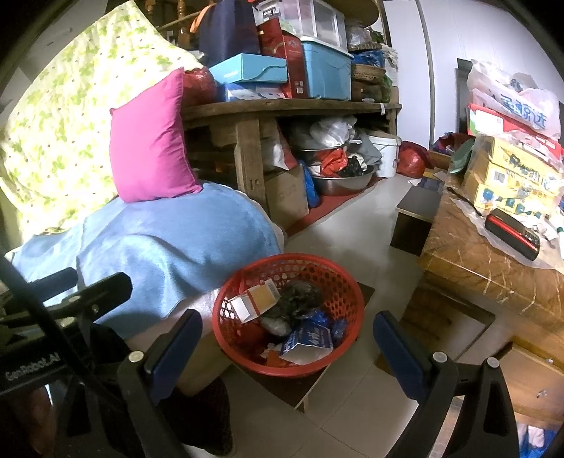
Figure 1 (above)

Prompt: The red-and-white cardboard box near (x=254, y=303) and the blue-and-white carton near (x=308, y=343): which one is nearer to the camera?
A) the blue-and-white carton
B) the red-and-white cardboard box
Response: A

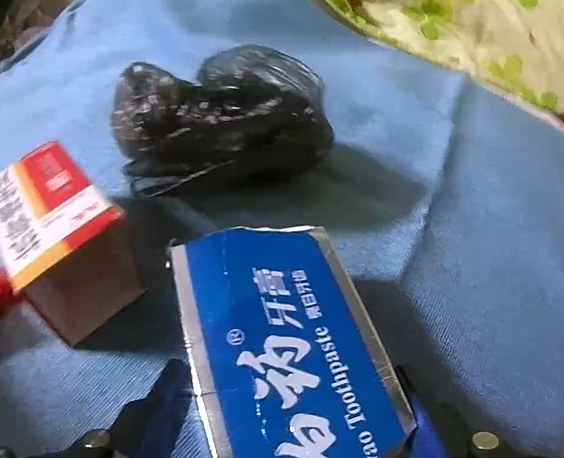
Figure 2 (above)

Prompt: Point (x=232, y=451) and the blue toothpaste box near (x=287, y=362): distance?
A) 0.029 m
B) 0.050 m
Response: A

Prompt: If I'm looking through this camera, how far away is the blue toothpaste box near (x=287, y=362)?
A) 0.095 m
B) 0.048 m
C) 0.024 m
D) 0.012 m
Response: A

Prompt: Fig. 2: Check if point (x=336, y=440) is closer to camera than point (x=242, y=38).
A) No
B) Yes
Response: B

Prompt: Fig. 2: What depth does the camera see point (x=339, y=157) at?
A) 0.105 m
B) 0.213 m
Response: B

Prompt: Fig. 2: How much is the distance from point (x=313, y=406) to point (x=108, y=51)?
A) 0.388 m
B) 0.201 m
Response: A

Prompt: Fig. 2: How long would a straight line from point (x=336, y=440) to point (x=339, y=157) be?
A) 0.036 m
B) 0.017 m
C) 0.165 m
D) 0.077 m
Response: C

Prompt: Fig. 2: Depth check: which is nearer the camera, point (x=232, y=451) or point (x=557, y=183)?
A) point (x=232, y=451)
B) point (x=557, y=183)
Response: A

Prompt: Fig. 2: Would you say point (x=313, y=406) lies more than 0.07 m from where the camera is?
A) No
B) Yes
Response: B

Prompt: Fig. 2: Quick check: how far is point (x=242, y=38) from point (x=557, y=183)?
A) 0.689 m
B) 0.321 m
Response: B

